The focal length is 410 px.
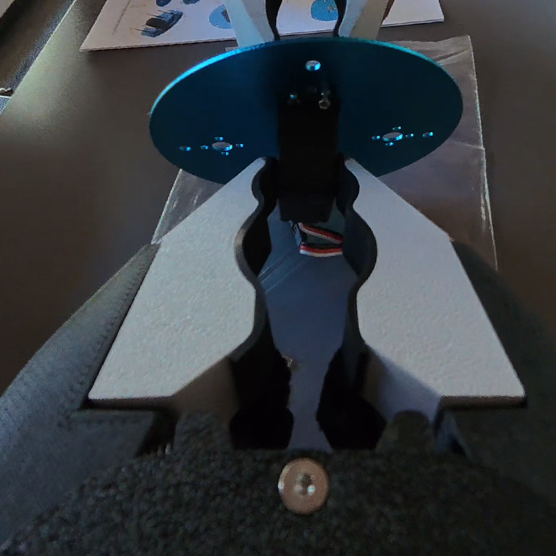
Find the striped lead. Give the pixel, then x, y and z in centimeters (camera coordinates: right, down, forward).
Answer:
(317, 244), at (1.9, -1.8, 18.8)

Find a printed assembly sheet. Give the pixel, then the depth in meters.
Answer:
(141, 13), 0.327 meters

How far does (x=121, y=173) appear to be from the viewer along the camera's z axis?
0.825 feet

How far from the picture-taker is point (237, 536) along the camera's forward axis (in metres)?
0.052

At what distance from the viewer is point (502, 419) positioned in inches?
2.47

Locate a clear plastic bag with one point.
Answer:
(446, 191)

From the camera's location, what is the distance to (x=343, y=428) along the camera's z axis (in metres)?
0.172

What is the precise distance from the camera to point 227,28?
299mm

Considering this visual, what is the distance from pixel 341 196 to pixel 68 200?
194 millimetres

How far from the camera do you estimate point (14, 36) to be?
175.4 cm

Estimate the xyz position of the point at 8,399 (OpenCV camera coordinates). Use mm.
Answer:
(-41, 17, 71)

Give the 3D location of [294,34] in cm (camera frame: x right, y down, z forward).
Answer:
(1.2, -19.0, 28.4)

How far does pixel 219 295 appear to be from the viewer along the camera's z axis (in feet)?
0.276

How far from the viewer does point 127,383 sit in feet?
0.235

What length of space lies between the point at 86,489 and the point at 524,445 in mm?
58
